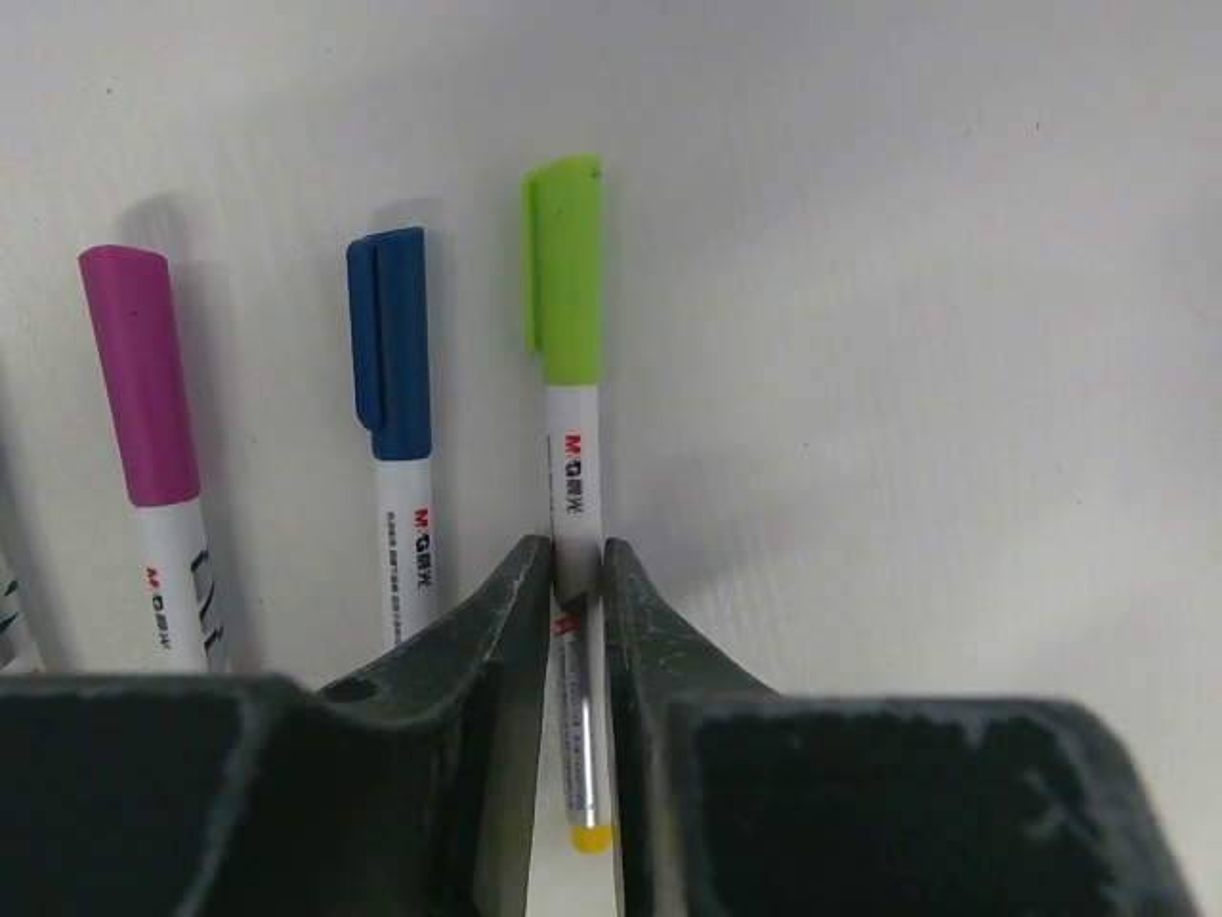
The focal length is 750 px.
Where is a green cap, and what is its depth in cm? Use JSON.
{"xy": [562, 191], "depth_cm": 13.1}
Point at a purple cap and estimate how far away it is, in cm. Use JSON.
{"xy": [125, 277], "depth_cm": 11.7}
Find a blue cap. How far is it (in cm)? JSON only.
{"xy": [388, 310], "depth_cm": 13.0}
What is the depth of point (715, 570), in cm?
16.1
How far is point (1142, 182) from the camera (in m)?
0.17
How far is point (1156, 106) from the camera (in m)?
0.17
